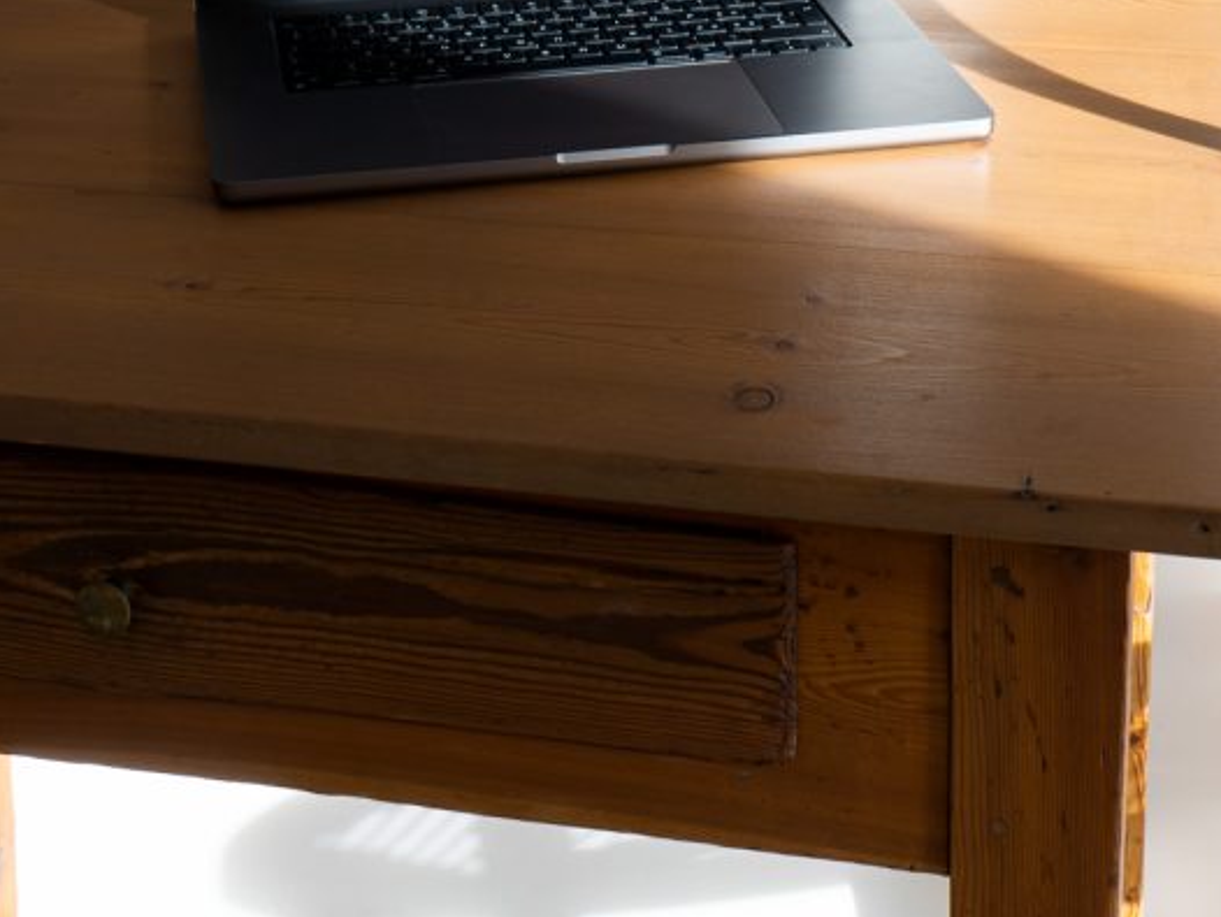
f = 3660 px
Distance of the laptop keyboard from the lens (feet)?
approximately 5.9 feet
